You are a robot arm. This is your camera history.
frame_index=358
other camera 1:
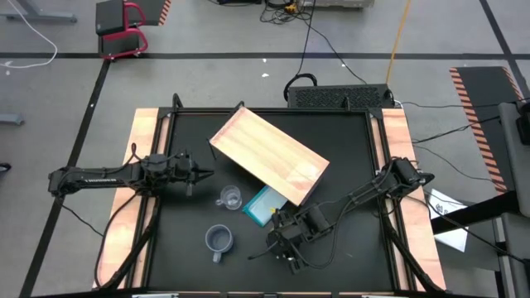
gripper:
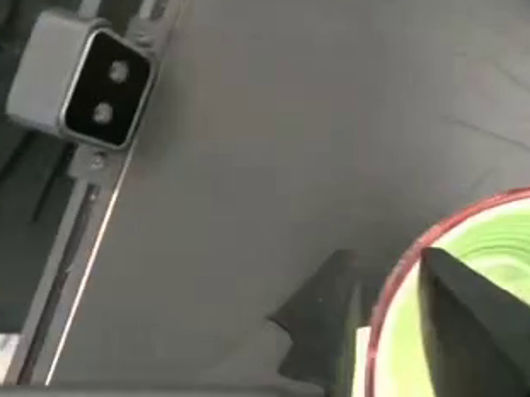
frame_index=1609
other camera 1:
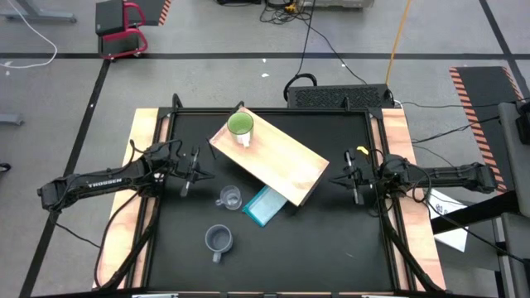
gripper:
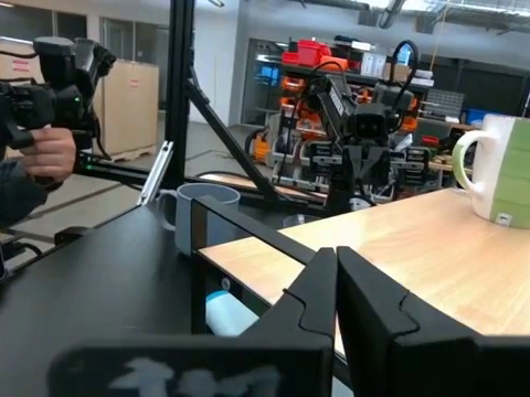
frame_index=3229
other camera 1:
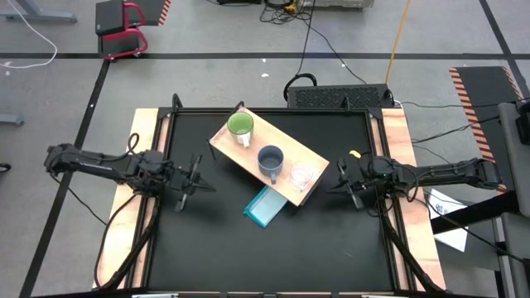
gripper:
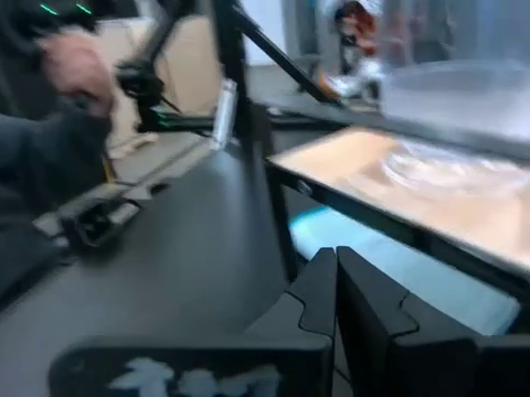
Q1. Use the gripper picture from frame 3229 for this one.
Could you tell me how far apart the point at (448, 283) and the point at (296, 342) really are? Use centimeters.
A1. 28.1 centimetres

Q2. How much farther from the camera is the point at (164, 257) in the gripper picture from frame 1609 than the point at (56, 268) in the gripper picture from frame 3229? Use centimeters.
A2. 10.2 centimetres

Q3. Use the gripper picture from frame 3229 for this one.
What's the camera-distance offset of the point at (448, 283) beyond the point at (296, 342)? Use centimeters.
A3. 23.6 centimetres

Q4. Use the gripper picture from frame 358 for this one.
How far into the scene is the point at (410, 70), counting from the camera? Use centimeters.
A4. 22.0 centimetres

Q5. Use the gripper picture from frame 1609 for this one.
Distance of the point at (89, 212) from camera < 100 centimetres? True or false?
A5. false

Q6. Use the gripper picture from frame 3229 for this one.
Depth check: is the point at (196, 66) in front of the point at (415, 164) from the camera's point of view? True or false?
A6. false

